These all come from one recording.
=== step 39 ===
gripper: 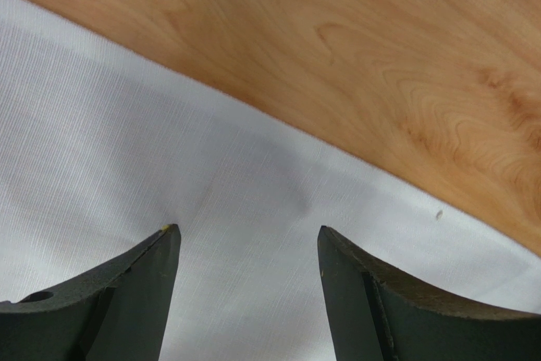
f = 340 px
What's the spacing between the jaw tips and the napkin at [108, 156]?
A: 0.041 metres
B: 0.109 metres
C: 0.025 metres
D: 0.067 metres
D

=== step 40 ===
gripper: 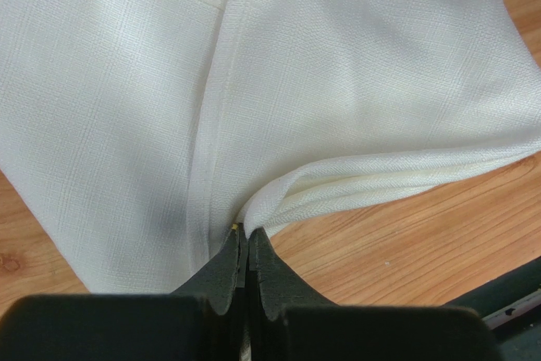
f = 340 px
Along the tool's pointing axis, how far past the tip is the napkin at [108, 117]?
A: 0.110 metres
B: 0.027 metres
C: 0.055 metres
B

